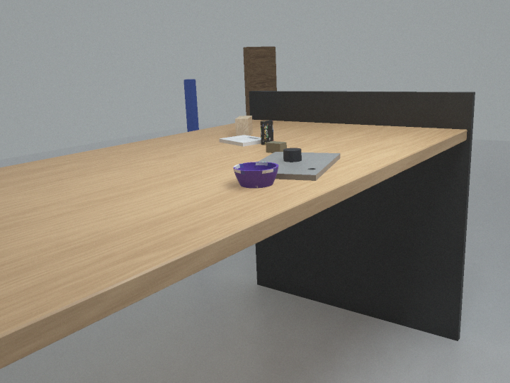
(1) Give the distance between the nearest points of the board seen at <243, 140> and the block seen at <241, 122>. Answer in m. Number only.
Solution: 0.015
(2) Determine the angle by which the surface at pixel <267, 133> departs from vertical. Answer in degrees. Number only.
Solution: 0
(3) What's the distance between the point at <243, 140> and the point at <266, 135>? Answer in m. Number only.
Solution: 0.069
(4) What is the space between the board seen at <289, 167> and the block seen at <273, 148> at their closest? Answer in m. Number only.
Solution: 0.032
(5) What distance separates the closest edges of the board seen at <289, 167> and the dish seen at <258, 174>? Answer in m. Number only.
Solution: 0.011
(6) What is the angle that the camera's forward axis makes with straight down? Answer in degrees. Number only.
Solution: 76
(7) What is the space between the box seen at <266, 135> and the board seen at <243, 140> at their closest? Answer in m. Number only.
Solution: 0.015
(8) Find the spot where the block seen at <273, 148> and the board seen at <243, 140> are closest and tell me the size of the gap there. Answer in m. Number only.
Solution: 0.106
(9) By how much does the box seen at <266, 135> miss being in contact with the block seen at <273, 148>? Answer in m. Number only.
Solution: 0.087
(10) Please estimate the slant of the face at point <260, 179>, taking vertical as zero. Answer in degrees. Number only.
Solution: 20
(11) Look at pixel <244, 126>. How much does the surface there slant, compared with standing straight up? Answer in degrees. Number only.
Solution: 0
